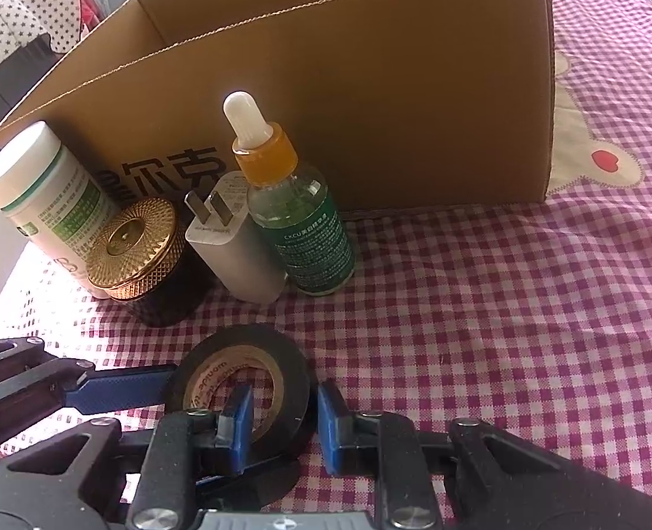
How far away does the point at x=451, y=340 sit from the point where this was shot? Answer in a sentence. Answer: I'd say 16.2 cm.
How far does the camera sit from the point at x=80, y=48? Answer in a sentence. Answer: It's about 26.7 cm away.
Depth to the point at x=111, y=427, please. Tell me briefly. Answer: 8.1 cm from the camera.
